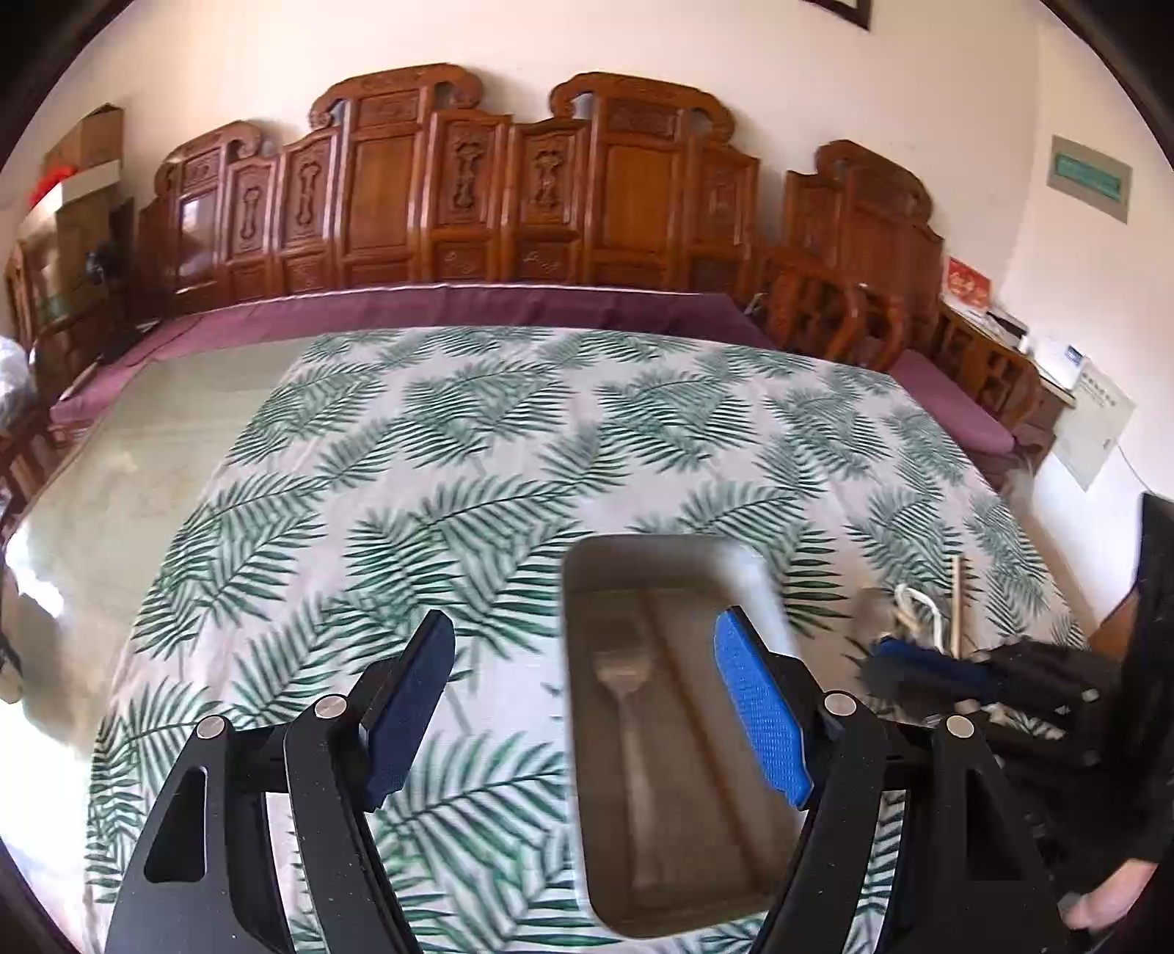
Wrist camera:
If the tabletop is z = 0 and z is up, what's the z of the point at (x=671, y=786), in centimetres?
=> 0.0
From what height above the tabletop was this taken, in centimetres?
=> 24.2
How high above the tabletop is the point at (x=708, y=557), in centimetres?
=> 4.0
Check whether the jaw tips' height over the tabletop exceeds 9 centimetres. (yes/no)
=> yes
